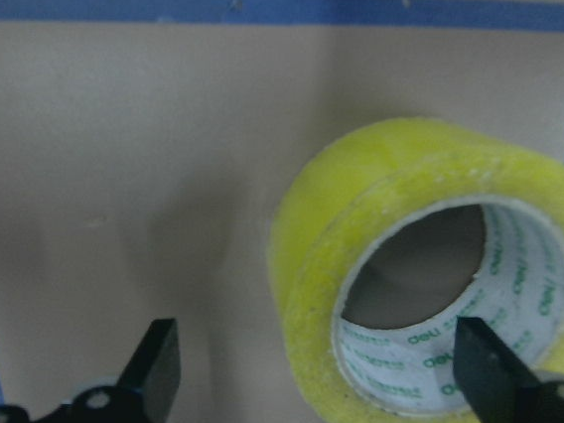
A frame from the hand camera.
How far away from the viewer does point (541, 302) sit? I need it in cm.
Around 16.5 centimetres
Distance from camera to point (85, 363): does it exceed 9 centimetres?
Yes
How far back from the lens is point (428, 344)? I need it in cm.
Around 19.3 centimetres
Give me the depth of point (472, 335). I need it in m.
Around 0.131 metres
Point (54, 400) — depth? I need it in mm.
Around 194 millimetres
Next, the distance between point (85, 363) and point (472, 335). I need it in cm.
Around 14.9 centimetres
